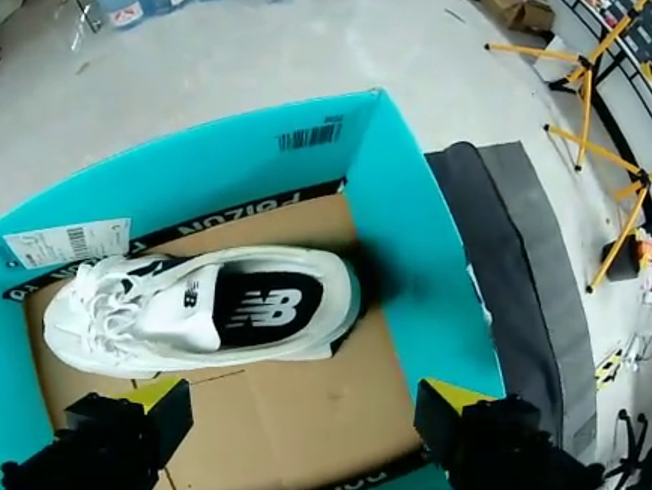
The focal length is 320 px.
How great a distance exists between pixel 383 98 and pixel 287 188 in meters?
0.117

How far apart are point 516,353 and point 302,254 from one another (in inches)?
10.93

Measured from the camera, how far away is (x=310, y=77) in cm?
132.6

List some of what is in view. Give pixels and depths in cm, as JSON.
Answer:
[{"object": "teal-box shoe", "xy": [200, 311], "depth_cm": 17.1}, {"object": "teal box", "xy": [403, 230], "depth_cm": 20.9}, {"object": "barcode sticker", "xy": [311, 137], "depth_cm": 19.9}]

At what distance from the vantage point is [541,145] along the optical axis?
1.412 meters

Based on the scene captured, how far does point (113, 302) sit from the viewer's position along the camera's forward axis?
0.185 meters

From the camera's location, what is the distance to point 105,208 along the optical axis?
178 mm

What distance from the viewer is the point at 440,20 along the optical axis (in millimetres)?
1630

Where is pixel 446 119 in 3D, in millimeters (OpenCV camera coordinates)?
(581, -604, 1351)

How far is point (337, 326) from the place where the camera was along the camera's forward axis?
0.585 ft

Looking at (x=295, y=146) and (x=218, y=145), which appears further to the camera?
(x=295, y=146)

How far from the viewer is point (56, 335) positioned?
0.191 m

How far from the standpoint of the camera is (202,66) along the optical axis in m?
1.291

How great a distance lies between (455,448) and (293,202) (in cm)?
25.6

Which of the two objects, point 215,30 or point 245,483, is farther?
point 215,30

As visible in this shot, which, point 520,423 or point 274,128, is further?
point 274,128

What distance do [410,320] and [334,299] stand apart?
0.090m

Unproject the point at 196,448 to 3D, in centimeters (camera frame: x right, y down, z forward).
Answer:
(-12.1, 19.1, 23.4)
